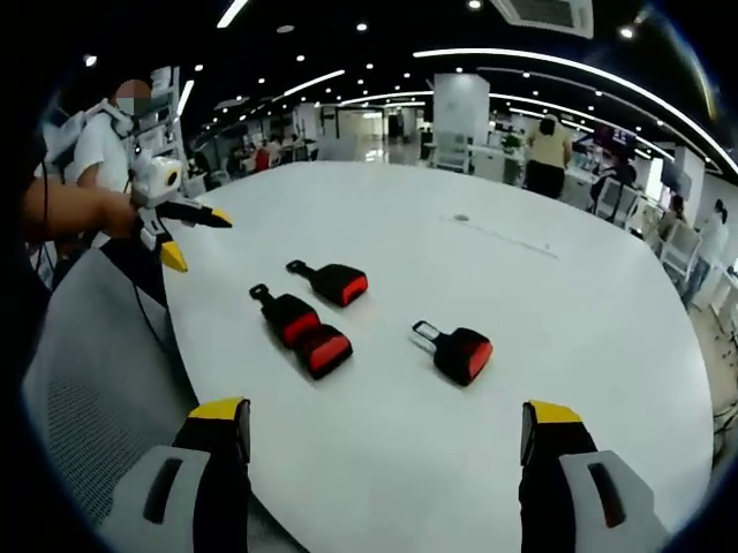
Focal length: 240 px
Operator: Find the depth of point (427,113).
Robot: 455.6 centimetres
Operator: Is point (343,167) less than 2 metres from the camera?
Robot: yes
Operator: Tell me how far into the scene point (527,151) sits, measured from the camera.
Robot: 201.6 centimetres
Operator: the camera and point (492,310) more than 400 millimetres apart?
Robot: no
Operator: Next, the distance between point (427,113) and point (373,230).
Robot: 572.0 centimetres
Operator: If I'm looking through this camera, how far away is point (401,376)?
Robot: 23.6 centimetres
